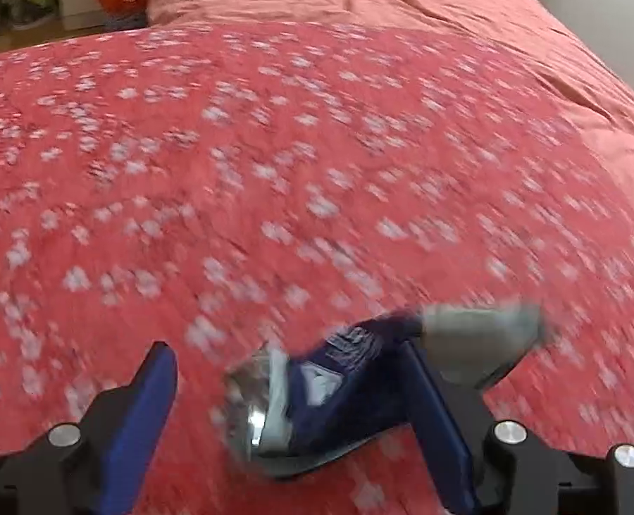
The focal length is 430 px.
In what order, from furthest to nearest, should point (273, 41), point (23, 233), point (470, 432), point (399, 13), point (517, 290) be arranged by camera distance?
point (399, 13) → point (273, 41) → point (517, 290) → point (23, 233) → point (470, 432)

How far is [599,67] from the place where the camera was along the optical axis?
1.130 m

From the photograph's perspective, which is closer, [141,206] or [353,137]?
[141,206]

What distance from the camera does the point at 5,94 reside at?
22.5cm

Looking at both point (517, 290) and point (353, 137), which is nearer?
point (517, 290)

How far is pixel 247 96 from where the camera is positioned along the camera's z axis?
0.255 m

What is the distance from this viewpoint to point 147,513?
0.127 metres

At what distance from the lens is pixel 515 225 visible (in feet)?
0.780

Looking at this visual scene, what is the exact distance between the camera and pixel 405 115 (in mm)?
274

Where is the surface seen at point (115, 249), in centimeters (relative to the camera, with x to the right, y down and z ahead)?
(-9.1, -0.3, 18.1)

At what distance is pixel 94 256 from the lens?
6.98 inches

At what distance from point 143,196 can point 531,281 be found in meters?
0.208

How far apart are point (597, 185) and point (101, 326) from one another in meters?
0.341

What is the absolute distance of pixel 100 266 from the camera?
6.90 inches

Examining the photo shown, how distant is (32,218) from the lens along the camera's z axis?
0.180 metres

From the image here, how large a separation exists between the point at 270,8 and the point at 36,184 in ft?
2.728

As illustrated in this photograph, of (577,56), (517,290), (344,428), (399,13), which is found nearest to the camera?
(344,428)

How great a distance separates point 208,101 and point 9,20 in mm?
2109

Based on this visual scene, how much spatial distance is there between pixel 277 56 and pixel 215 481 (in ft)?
0.888

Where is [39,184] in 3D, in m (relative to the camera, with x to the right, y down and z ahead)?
(-0.145, -0.038, 0.192)

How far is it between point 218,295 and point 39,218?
10.1 centimetres

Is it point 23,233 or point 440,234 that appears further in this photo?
point 440,234

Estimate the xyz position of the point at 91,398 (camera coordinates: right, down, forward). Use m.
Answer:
(-0.086, 0.055, 0.144)
